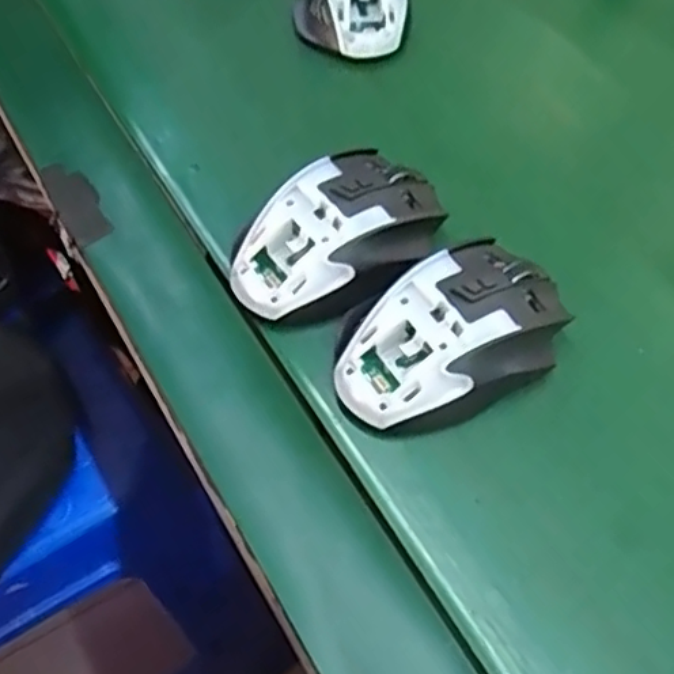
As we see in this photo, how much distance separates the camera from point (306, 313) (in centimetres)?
37.7

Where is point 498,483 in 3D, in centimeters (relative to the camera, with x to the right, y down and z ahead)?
(7.0, 6.3, 34.2)

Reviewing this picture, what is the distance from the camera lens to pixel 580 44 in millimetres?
764

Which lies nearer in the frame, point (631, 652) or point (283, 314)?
point (631, 652)

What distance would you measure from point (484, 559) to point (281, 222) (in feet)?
0.590

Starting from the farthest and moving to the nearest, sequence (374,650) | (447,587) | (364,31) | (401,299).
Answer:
(364,31)
(401,299)
(447,587)
(374,650)

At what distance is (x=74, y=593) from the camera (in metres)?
0.578

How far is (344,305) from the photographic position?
0.378 m

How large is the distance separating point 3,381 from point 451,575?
0.362 m

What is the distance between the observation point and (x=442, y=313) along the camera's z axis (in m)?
0.349

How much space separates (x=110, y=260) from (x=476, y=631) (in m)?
0.242

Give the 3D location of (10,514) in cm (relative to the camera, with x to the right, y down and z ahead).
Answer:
(-20.8, 11.3, 50.5)

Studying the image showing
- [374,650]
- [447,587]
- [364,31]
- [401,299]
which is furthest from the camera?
[364,31]

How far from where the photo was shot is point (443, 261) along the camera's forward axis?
0.362 meters

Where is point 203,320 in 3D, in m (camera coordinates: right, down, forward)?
(-0.065, -0.008, 0.380)

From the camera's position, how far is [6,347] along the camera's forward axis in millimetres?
571

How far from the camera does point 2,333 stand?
58.3 cm

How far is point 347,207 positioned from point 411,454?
12.1cm

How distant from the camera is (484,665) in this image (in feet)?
1.007

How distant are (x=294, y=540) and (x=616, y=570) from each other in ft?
0.430

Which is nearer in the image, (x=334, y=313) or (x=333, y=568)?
(x=333, y=568)

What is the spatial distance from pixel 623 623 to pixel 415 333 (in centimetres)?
14.2

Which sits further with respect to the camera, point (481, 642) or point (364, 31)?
point (364, 31)
